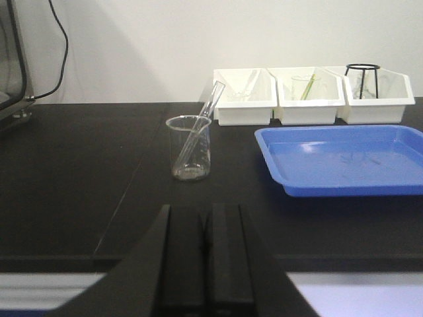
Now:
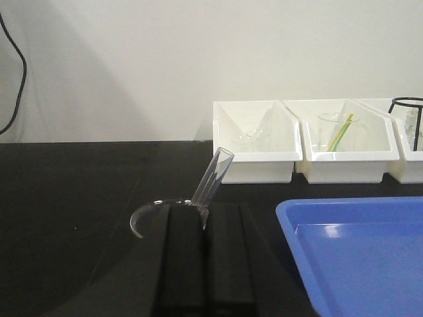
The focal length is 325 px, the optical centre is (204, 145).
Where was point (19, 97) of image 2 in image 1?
[62, 66]
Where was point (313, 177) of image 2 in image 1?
[285, 119]
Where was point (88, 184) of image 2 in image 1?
[123, 126]
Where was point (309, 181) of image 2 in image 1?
[282, 123]
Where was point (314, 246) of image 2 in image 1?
[278, 152]
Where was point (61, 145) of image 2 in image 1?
[95, 105]
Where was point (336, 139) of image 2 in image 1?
[303, 94]
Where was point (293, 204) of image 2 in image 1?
[267, 130]
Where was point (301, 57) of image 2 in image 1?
[283, 34]
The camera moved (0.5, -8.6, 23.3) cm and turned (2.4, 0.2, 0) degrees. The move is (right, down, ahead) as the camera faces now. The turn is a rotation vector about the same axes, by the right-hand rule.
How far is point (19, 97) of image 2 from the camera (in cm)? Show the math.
Match in image 1: (62, 66)
Lens distortion: small
Without the rotation = (62, 66) rotated by (-2.4, -0.2, 0) degrees = (62, 80)
Parallax in x = 62 - 19 = 43 px
Pixels from centre = 62 - 204 = -142 px
Depth = (focal length * move right - pixels from centre * move ahead) / parallax = (325 * 0.5 - (-142) * 23.3) / 43 = (162.5 - (-3308.6)) / 43 = 3471.1 / 43 = 80.7 cm
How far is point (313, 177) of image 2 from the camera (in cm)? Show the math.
Match in image 1: (285, 119)
Lens distortion: small
Without the rotation = (285, 119) rotated by (-2.4, -0.2, 0) degrees = (284, 133)
Parallax in y = 133 - 177 = -44 px
Pixels from centre = 133 - 145 = -12 px
Depth = (focal length * move down - pixels from centre * move ahead) / parallax = (325 * (-8.6) - (-12) * 23.3) / (-44) = (-2795 - (-279.6)) / (-44) = -2515.4 / (-44) = 57.2 cm
